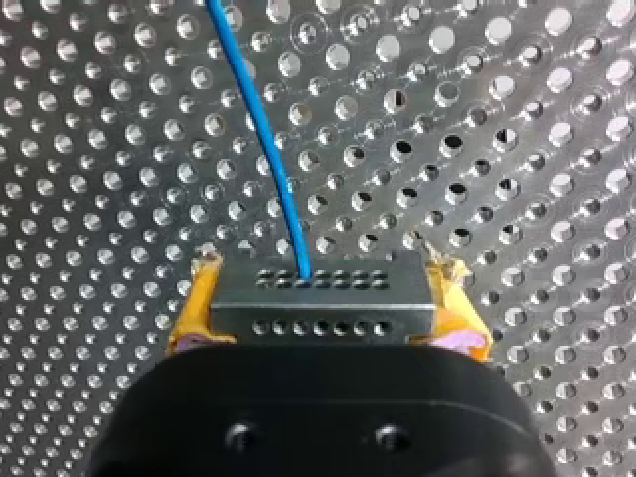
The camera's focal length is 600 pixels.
**Question:** I'd like the distance from the camera to pixel (62, 233). Answer in millimetres. Just the number.
**Answer:** 315

**Question:** Distance of the connector located at (318, 285) from the lens, in millimetres? Just the number.
**Answer:** 115

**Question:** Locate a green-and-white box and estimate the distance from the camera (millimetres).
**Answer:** not in this picture

**Question:** Estimate the distance between the camera and pixel (40, 436). Answer in millimetres. Just the number.
**Answer:** 403

